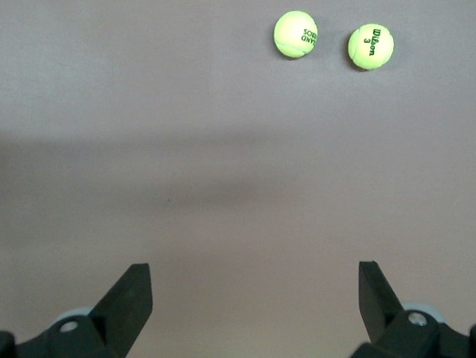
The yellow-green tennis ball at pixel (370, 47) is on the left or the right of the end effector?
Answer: Right.
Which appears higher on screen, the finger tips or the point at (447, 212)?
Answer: The point at (447, 212).
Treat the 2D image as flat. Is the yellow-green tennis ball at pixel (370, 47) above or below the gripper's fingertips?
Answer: Above.
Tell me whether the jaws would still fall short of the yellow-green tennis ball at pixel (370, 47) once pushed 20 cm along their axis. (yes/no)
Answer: Yes.
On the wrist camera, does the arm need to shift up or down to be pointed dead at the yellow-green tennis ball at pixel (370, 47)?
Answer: Up.
